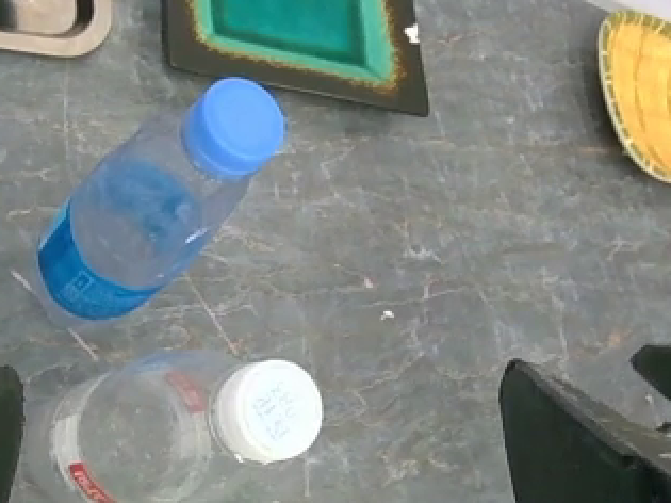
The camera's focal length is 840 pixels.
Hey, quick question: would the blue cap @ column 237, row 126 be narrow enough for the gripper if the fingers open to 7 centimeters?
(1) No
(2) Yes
2

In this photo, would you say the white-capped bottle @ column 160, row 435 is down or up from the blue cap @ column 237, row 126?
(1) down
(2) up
1

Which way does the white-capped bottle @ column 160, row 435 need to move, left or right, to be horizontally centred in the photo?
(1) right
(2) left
1

